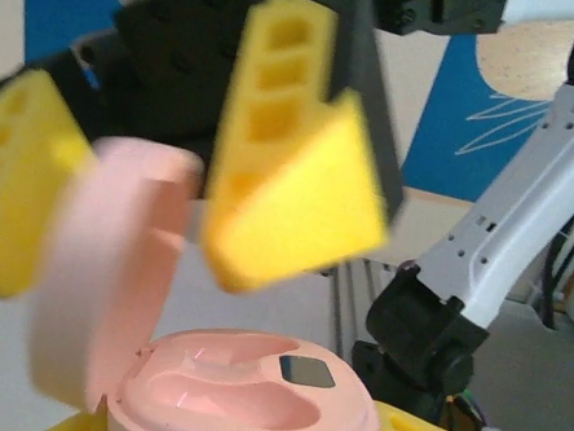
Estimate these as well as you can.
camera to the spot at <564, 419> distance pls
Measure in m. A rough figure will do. 0.56 m.
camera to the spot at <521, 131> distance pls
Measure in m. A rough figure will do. 0.69 m.
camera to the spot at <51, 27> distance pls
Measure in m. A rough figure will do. 0.67 m.
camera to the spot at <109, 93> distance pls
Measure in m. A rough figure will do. 0.17 m.
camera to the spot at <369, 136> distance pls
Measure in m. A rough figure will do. 0.10 m.
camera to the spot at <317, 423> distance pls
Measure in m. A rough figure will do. 0.07 m.
